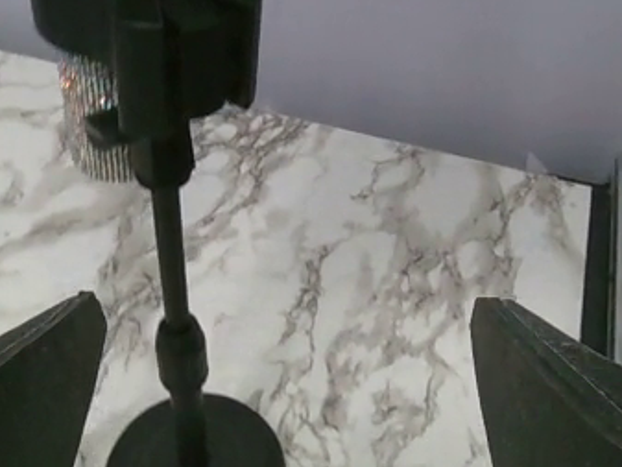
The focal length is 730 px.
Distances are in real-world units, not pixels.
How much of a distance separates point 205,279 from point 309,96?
0.26m

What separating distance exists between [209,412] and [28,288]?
184 mm

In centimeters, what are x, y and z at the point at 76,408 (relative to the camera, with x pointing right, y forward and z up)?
(-4.3, 13.4, -3.2)

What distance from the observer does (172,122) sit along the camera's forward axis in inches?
8.79

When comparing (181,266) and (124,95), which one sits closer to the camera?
(124,95)

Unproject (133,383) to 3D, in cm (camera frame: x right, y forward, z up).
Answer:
(-12.1, 49.4, -10.2)

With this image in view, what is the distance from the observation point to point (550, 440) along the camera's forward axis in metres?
0.10

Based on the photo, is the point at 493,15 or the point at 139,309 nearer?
the point at 139,309

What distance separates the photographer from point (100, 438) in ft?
1.53

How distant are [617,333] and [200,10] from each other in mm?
440

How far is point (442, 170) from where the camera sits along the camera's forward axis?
657mm

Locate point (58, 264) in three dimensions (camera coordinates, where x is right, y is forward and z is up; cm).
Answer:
(-19.7, 56.5, -2.4)

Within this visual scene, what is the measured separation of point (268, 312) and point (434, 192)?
7.70 inches

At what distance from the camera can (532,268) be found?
1.900 feet

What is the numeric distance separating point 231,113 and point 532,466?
0.62m

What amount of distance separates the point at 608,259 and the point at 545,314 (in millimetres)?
95

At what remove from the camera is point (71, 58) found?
25.2cm

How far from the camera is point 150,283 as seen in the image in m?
0.56

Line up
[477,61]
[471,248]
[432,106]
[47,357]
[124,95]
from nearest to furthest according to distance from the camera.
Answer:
[47,357], [124,95], [471,248], [477,61], [432,106]

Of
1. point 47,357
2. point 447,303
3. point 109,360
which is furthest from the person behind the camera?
point 447,303

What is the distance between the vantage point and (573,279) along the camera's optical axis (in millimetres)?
573

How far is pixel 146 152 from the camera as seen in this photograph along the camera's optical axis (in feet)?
0.80

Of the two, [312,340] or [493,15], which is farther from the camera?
[493,15]
